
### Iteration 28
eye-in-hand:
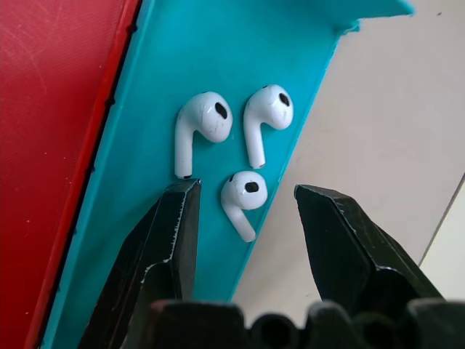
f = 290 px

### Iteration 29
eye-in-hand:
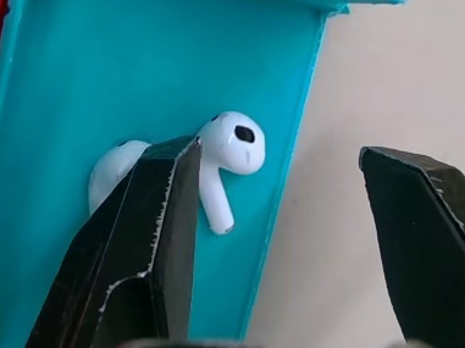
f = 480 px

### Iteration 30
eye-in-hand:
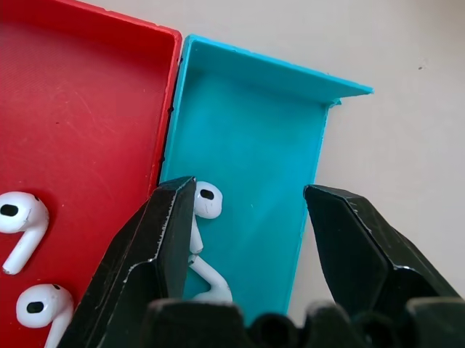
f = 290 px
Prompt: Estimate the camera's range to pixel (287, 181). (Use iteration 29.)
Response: 12.7 centimetres, roughly.

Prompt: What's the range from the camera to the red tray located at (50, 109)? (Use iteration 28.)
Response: 7.8 centimetres.

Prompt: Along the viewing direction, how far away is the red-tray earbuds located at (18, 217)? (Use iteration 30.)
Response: It's about 9.8 centimetres away.

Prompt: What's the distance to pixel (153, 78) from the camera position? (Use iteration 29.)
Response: 10.7 centimetres from the camera.

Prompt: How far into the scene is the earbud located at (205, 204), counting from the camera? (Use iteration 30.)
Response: Around 11.5 centimetres.

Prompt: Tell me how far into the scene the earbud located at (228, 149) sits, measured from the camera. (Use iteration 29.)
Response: It's roughly 10.7 centimetres from the lens.

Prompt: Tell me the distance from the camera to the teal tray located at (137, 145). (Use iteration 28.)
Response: About 8.8 centimetres.

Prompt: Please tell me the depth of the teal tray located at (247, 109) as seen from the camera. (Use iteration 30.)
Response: Somewhere near 12.4 centimetres.

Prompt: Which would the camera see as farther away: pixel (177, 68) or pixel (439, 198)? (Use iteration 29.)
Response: The more distant is pixel (177, 68).

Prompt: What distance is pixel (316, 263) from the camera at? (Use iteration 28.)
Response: That's 9.0 centimetres.

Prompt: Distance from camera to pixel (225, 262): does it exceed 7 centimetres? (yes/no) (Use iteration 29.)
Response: yes

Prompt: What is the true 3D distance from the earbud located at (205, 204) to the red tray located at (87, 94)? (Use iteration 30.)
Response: It comes to 6.2 centimetres.

